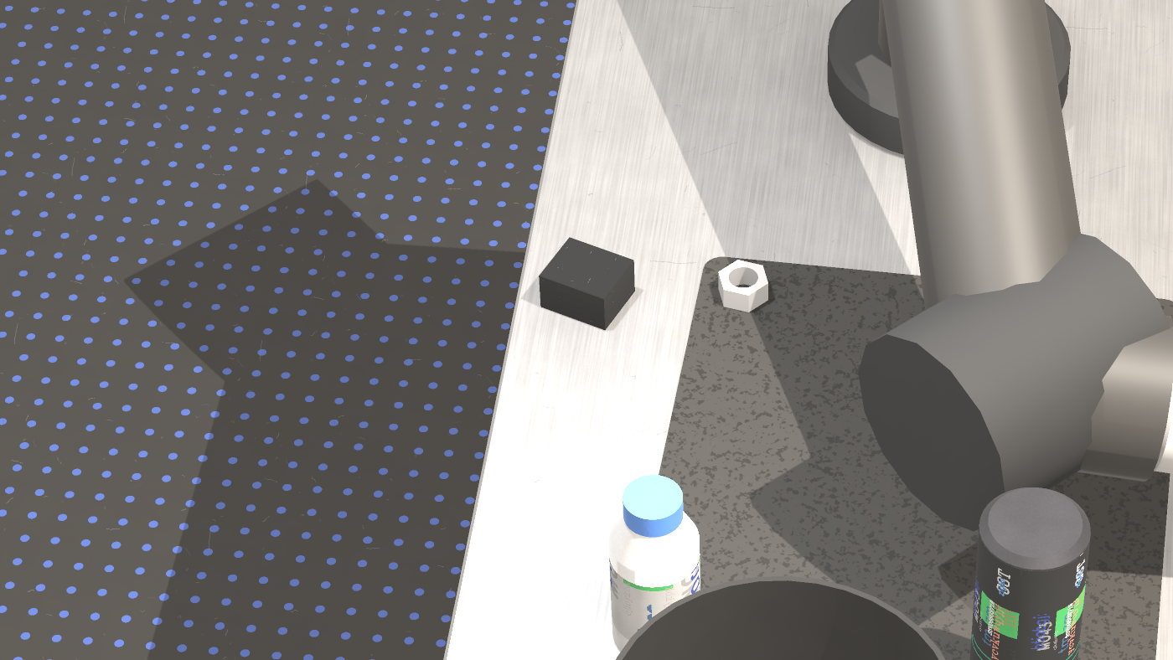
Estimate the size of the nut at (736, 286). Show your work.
Physical size: about 2.7 cm
Edge pixels: (719, 286), (767, 286)
Apparent size = 767 - 719 = 48 px
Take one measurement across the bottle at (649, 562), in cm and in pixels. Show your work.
Physical size: about 4.5 cm
Edge pixels: (609, 564), (699, 561)
Apparent size = sqrt((699 - 609)^2 + (564 - 561)^2) = 90 px
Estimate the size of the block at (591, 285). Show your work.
Physical size: about 5.1 cm
Edge pixels: (544, 268), (628, 298)
Apparent size = sqrt((628 - 544)^2 + (298 - 268)^2) = 89 px
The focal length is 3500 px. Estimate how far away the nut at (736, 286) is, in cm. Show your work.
Depth = focal length * physical size / apparent size = 3500 * 2.7 / 48 = 196.9 cm
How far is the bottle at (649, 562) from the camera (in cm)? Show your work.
Depth = focal length * physical size / apparent size = 3500 * 4.5 / 90 = 175.0 cm
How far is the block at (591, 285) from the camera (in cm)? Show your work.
Depth = focal length * physical size / apparent size = 3500 * 5.1 / 89 = 200.6 cm
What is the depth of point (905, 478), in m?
1.779
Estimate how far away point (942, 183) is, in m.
1.761
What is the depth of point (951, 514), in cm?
175.6
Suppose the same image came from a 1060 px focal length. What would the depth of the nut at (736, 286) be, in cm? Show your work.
Depth = focal length * physical size / apparent size = 1060 * 2.7 / 48 = 59.6 cm
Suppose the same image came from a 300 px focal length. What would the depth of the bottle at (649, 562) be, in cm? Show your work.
Depth = focal length * physical size / apparent size = 300 * 4.5 / 90 = 15.0 cm
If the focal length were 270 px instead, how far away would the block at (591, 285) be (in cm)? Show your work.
Depth = focal length * physical size / apparent size = 270 * 5.1 / 89 = 15.5 cm
